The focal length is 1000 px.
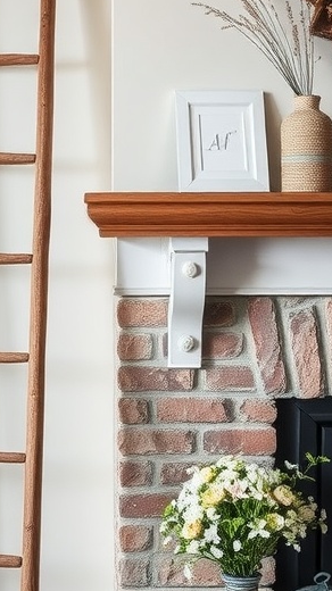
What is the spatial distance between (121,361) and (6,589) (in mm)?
746

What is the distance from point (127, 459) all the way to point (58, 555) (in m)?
0.45

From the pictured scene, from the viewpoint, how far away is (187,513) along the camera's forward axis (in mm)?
2245

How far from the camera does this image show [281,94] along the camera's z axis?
2423 mm

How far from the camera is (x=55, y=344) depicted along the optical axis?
2.65m

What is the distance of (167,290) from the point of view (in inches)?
95.0

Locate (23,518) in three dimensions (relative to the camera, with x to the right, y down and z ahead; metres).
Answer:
(-0.35, 0.55, 2.47)

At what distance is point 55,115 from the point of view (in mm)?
2613

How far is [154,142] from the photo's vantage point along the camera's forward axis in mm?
2406

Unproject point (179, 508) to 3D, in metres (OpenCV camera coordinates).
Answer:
(0.03, 0.48, 2.29)

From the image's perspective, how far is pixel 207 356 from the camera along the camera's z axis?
243cm

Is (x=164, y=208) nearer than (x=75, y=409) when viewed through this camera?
Yes

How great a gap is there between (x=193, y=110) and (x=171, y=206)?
0.94 feet

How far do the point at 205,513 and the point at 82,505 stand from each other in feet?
1.83

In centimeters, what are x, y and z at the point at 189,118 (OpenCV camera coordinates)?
(6, -42, 237)

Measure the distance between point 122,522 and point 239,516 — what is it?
13.0 inches

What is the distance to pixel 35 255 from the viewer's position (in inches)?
95.7

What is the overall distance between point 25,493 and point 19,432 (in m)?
0.32

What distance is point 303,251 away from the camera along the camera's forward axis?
2.42m
